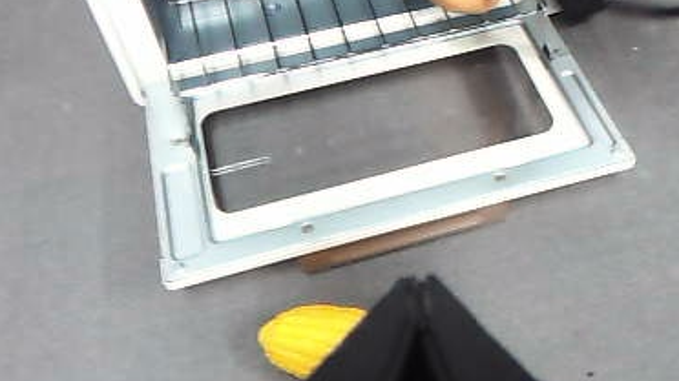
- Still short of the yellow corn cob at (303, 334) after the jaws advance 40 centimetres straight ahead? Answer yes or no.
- No.
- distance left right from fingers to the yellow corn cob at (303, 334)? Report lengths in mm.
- About 63 millimetres left.
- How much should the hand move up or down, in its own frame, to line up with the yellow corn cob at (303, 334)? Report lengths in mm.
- It's 191 millimetres down in the gripper's frame.
